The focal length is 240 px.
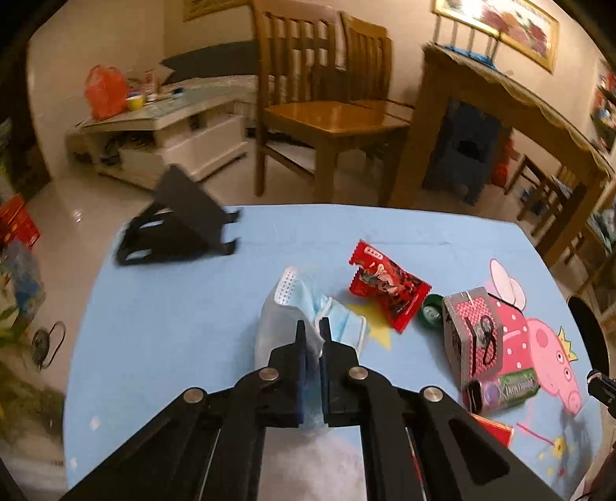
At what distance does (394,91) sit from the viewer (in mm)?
1618

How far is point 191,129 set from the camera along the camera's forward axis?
1.02 meters

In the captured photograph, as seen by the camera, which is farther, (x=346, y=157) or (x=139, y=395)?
(x=346, y=157)

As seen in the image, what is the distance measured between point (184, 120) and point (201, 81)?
1.42 meters

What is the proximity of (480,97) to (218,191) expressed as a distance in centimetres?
115.2

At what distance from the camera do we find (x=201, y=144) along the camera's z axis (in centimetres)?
104.3

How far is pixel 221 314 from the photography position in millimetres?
181

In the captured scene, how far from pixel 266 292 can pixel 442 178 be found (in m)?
1.44

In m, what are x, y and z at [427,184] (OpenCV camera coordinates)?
(0.732, -0.420, 1.325)

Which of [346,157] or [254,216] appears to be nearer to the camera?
[254,216]

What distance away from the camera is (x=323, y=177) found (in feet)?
2.24

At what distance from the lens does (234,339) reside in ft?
0.55

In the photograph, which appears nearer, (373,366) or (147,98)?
(373,366)

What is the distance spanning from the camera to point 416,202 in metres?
1.20

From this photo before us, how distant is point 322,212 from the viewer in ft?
0.92

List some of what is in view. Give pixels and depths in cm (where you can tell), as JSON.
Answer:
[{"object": "white coffee table", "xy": [163, 126], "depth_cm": 78.6}, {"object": "green bottle cap", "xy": [431, 313], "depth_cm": 18.5}, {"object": "wooden dining table", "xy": [505, 106]}, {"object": "black folding stand", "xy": [179, 224]}, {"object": "green gum pack", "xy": [505, 391]}, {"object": "blue cartoon tablecloth", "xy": [171, 330], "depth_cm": 16.6}]

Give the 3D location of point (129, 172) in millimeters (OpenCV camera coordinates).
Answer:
(-1023, -467, 1058)

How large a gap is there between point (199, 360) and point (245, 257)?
0.346ft
